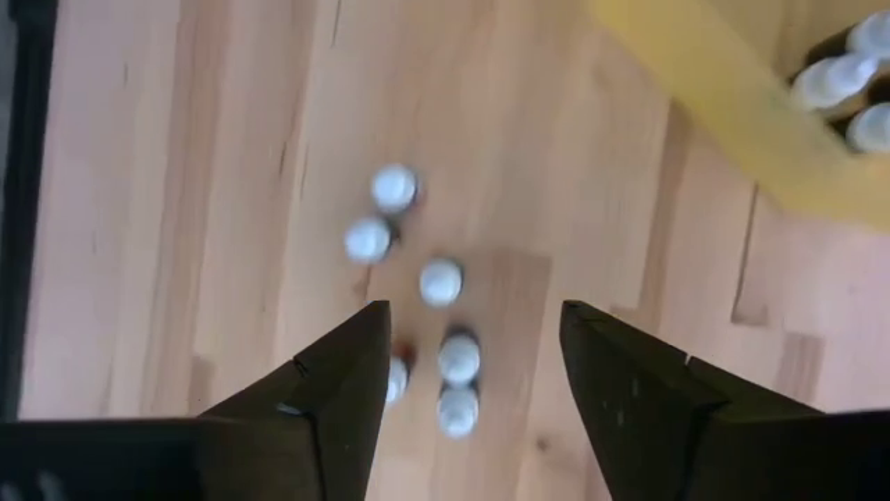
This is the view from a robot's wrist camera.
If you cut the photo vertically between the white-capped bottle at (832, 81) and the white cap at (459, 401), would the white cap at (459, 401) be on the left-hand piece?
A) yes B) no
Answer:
A) yes
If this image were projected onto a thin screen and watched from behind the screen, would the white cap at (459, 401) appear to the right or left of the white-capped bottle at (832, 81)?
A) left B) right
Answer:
B) right
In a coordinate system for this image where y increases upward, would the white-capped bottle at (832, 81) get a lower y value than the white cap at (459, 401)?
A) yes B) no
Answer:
B) no
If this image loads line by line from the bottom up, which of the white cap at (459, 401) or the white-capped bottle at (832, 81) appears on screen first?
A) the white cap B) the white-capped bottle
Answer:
A) the white cap
